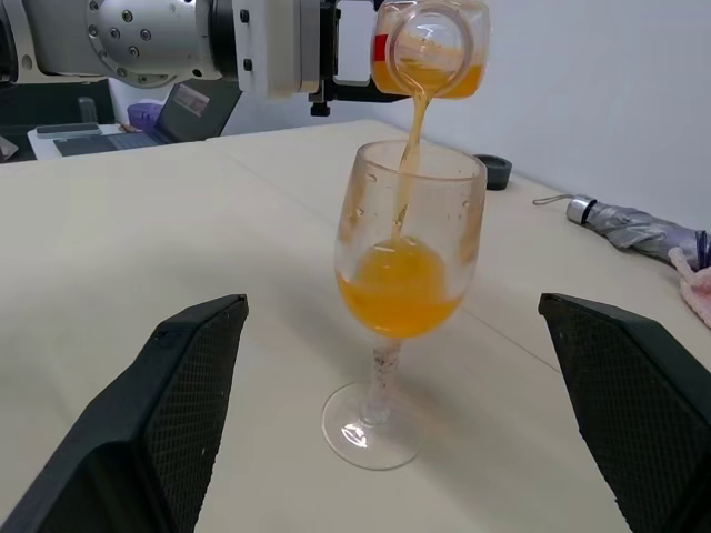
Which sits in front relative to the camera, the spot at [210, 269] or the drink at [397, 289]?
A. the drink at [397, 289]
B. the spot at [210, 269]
A
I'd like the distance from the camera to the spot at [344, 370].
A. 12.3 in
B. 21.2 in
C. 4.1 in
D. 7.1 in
A
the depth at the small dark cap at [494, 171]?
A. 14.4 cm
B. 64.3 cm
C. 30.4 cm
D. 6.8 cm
B
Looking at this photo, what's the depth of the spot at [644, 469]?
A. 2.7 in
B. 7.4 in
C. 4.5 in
A
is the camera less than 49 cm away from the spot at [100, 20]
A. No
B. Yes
B
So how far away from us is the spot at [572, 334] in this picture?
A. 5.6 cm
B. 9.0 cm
B
